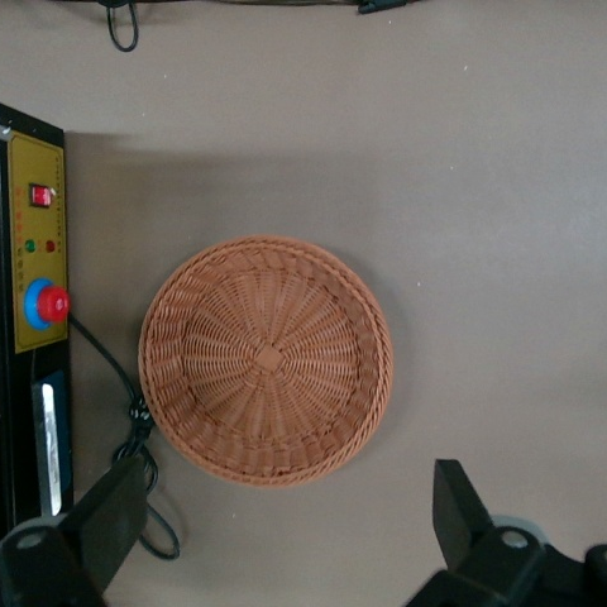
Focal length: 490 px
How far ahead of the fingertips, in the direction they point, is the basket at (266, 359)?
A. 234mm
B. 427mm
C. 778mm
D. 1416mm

B

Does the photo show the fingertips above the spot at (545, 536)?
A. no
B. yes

B

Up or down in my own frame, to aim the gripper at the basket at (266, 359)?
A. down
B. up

A

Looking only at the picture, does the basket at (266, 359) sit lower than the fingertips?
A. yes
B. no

B

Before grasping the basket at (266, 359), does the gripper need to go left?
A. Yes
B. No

A

